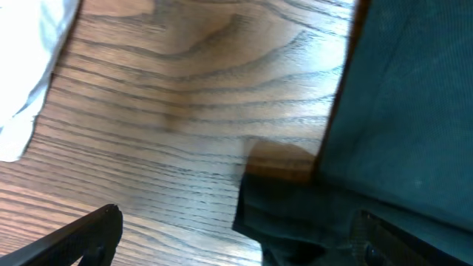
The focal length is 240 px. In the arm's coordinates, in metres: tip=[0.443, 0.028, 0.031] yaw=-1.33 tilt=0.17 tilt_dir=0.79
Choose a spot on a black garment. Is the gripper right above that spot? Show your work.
Black garment: at (395, 173)
Going straight down, the gripper lands at: (241, 175)
Error right in the picture ~ 0.079 m
Error up in the picture ~ 0.005 m
Picture right, in the arm's axes = (cos(yaw), sin(yaw)) = (cos(-1.33), sin(-1.33)) = (0.238, -0.971)
Picture up, in the arm's axes = (-sin(yaw), cos(yaw)) = (0.971, 0.238)
Move = error right * picture right + error up * picture up = 0.079 * (0.238, -0.971) + 0.005 * (0.971, 0.238) = (0.024, -0.076) m
Goal = tip + move = (0.443, 0.028) + (0.024, -0.076) = (0.467, -0.048) m
Distance to move = sqrt(0.024**2 + (-0.076)**2) = 0.080 m
Lined up (within 0.02 m)? 0.080 >= 0.02, so no
